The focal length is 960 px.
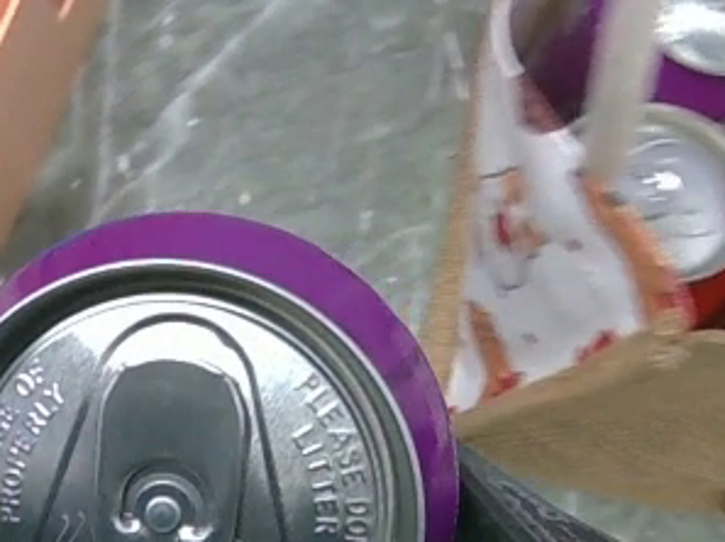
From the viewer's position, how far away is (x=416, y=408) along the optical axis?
0.340 ft

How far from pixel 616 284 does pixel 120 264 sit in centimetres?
15.5

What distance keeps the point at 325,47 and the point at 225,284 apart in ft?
0.975

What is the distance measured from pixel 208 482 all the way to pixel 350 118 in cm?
29.2

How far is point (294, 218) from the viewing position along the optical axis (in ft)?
1.210

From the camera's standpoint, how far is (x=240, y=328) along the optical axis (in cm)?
10.0

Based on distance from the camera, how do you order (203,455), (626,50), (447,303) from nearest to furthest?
(203,455)
(626,50)
(447,303)

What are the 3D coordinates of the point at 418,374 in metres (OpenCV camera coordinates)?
(0.006, 0.011, 0.106)

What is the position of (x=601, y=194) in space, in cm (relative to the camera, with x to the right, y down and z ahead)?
(5.1, -1.6, 22.2)

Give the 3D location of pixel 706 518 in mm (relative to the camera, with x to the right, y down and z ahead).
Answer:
(126, 92, 370)

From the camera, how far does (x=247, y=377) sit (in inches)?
3.95

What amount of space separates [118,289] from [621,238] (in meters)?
0.147

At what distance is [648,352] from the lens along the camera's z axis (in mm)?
216

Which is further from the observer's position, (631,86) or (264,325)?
(631,86)

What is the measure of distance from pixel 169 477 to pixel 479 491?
0.036 metres

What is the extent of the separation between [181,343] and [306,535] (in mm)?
24

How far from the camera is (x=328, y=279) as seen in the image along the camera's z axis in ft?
0.339

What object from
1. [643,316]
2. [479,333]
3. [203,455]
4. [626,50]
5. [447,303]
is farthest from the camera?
[447,303]

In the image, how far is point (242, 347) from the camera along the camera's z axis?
3.94 inches

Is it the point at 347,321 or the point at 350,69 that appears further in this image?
the point at 350,69

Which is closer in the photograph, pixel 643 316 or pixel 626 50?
pixel 626 50

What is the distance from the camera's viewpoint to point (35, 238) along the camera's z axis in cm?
35.2

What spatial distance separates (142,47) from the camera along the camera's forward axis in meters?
0.373
